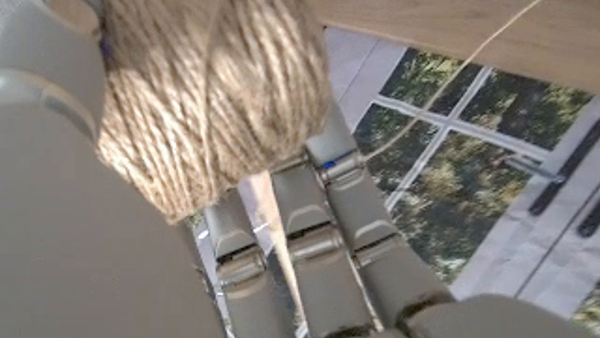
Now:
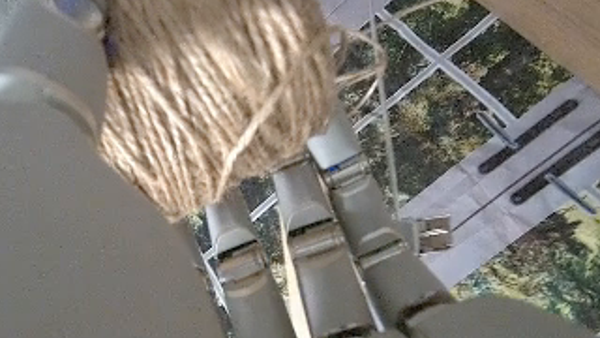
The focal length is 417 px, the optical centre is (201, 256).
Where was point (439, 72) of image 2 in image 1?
[452, 133]
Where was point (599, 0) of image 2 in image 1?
[587, 27]
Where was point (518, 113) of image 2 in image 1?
[550, 146]
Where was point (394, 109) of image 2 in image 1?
[419, 180]
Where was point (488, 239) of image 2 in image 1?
[570, 282]
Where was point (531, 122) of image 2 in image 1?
[568, 151]
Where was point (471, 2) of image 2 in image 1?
[460, 63]
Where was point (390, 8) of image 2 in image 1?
[385, 92]
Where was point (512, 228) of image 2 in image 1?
[593, 263]
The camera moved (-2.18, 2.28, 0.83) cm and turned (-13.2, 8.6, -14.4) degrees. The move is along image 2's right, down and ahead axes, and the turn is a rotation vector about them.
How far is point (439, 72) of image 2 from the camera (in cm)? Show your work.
Match in image 1: (452, 133)
Lens distortion: small, but non-square pixels can throw off triangulation
Depth ≈ 54.1 cm
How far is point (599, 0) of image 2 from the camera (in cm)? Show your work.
Match in image 1: (587, 27)
Lens distortion: small, but non-square pixels can throw off triangulation
Depth ≈ 40.8 cm
